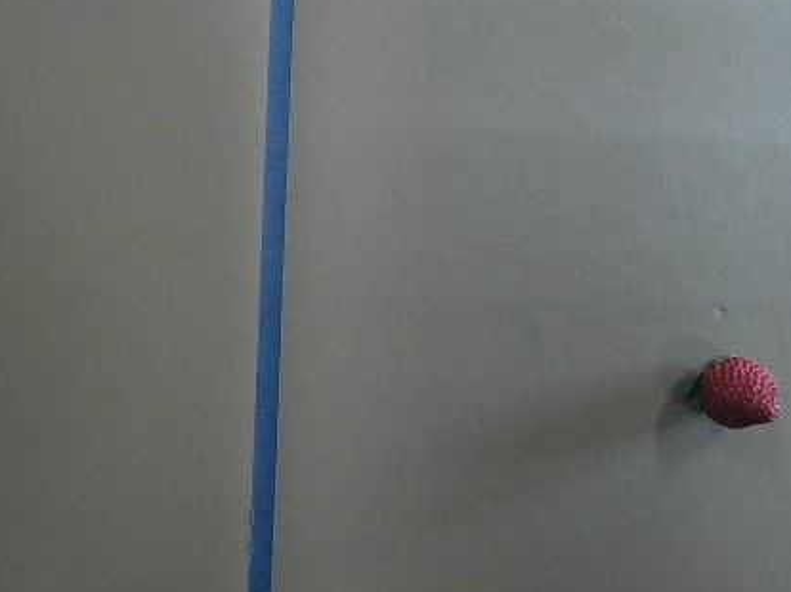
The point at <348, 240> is 0.000m above the tabletop.
